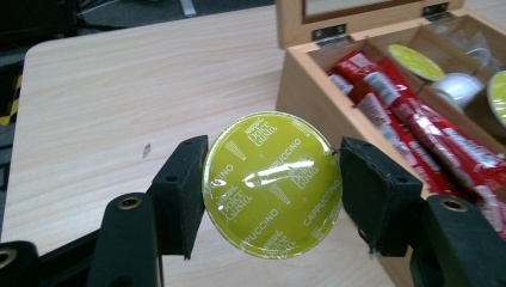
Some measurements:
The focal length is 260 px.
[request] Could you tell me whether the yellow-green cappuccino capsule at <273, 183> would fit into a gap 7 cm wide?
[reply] Yes.
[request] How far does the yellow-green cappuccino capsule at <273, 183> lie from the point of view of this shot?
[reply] Approx. 8.8 cm.
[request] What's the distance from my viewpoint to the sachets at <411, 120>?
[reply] Approx. 17.3 cm.
